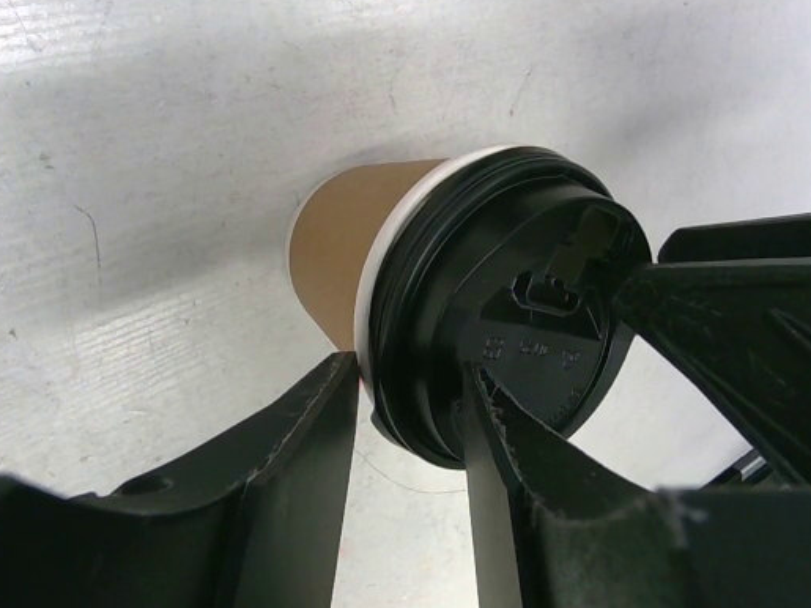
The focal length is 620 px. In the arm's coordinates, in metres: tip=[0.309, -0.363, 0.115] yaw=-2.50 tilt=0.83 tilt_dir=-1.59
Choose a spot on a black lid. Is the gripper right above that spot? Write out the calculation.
Black lid: pixel (503, 273)
Going straight down, the gripper lands at: (407, 371)
Error right in the image ~ 0.017 m
Error up in the image ~ 0.025 m
Image right, in the arm's axes = (cos(yaw), sin(yaw)) = (cos(-2.50), sin(-2.50)) = (-0.801, -0.598)
Image up, in the arm's axes = (-sin(yaw), cos(yaw)) = (0.598, -0.801)
Move = error right * image right + error up * image up = 0.017 * (-0.801, -0.598) + 0.025 * (0.598, -0.801) = (0.001, -0.030) m
Target = tip + move = (0.309, -0.363) + (0.001, -0.030) = (0.310, -0.393) m
Length of the move = sqrt(0.001**2 + (-0.030)**2) = 0.030 m
Lined up (within 0.02 m)? 0.030 >= 0.02, so no
